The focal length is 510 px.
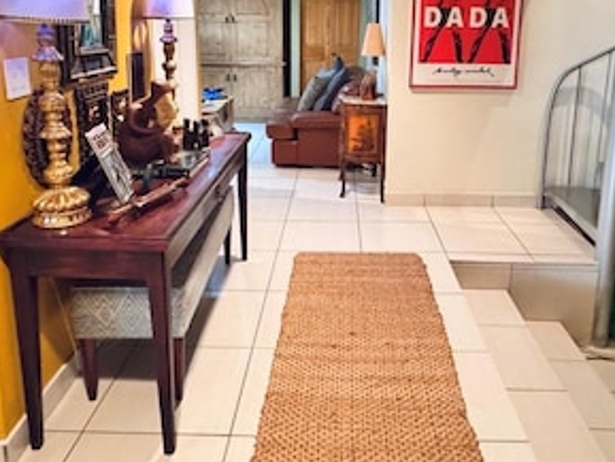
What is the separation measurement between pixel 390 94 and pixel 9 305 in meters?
2.81

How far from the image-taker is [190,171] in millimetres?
2132

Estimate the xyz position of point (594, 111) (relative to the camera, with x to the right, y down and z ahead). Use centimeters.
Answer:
(212, -90, 356)

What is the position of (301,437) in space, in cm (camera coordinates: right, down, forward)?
(-1, 66, 193)

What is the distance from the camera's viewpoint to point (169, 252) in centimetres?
169

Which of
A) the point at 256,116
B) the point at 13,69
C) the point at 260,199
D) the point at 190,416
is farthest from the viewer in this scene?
the point at 256,116

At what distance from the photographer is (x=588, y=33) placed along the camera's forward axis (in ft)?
11.1

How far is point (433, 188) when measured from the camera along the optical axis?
3.92 metres

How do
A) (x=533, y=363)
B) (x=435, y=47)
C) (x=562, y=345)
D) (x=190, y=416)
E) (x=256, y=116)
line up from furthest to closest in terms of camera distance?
(x=256, y=116) > (x=435, y=47) > (x=562, y=345) > (x=533, y=363) > (x=190, y=416)

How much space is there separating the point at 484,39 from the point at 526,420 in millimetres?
2531

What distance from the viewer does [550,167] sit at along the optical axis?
148 inches

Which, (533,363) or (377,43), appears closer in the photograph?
(533,363)

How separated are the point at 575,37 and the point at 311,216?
232 centimetres

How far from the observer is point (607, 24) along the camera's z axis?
132 inches

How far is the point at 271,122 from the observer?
16.1ft

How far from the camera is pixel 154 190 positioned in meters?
1.94

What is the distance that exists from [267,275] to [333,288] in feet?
1.30

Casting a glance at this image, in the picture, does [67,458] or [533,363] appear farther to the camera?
[533,363]

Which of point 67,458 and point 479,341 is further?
point 479,341

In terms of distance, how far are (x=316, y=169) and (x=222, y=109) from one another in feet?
3.71

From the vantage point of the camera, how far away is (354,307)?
264cm

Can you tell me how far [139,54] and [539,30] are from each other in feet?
9.01

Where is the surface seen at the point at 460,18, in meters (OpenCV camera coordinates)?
(1.12, -1.56, 3.42)
